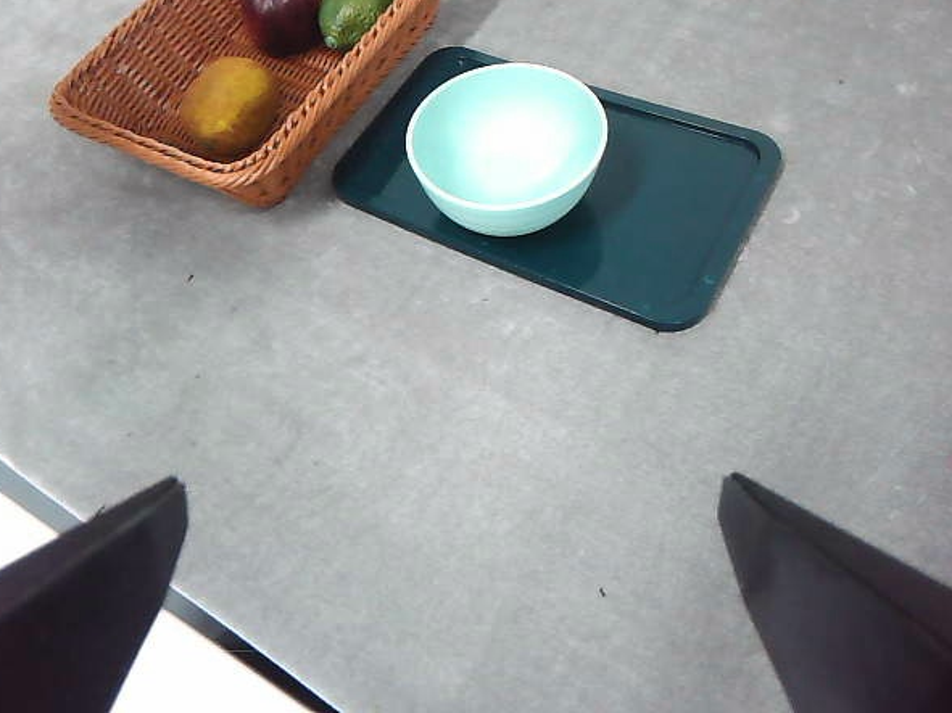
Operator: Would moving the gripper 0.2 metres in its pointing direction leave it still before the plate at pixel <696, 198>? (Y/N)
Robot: Y.
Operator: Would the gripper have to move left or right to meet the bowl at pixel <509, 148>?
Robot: Right.
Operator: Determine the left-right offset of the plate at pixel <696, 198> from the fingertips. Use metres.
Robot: Right 0.154 metres.
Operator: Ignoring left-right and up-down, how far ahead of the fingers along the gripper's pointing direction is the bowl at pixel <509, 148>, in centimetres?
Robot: 39.1 centimetres.
